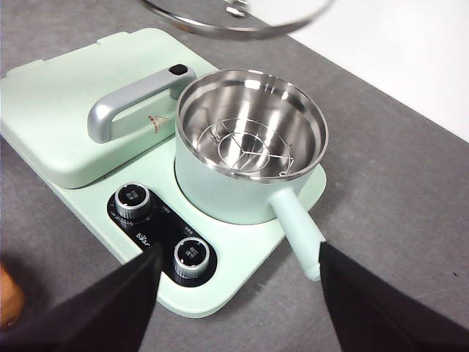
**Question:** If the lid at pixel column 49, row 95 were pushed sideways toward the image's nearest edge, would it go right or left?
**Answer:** left

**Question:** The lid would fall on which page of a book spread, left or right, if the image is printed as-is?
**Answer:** left

